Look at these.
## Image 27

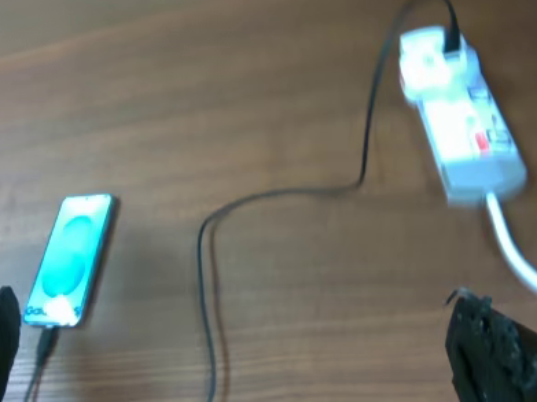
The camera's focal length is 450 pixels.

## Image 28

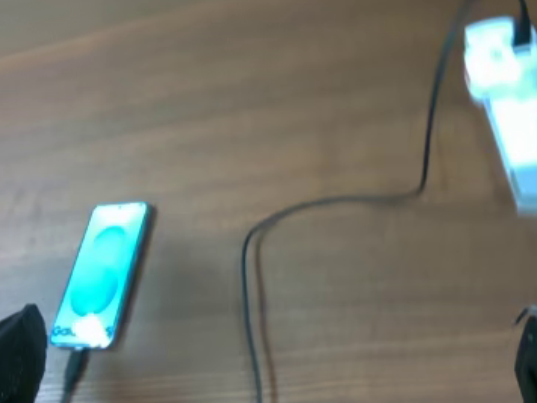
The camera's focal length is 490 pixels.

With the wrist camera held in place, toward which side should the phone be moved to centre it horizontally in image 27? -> right
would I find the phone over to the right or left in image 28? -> left
